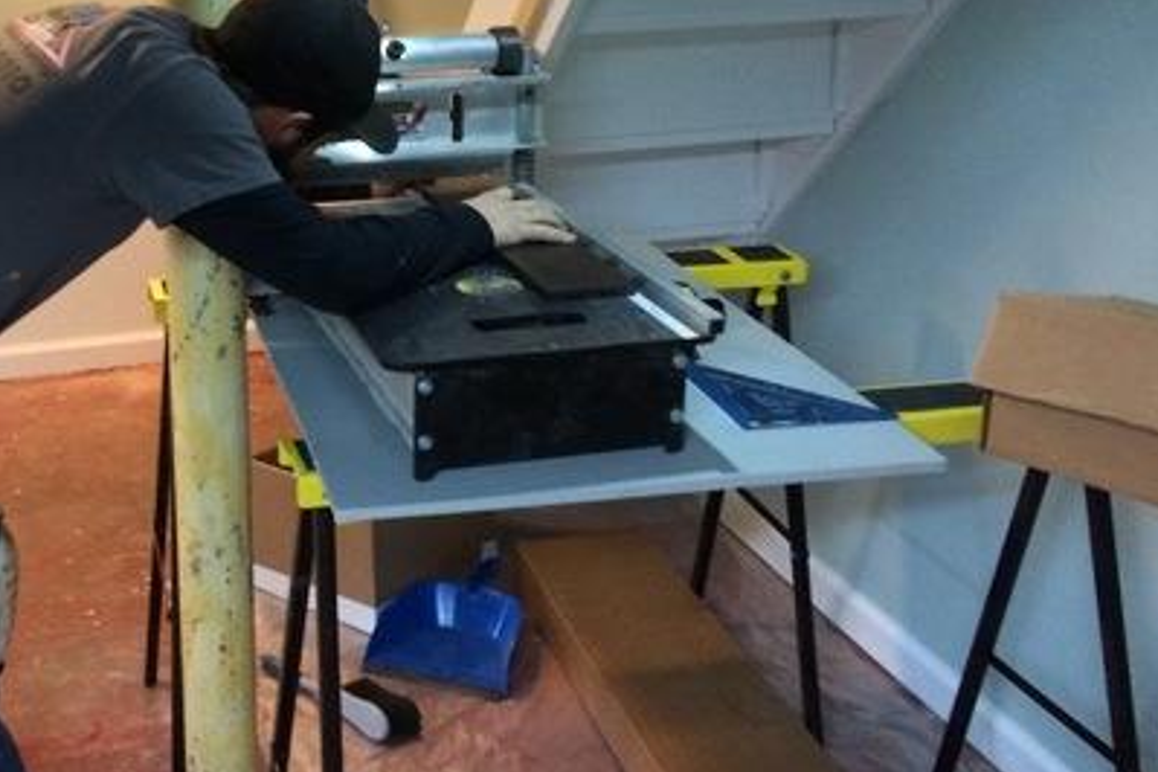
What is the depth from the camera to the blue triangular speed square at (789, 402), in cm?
159.3
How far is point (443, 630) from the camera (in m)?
2.521
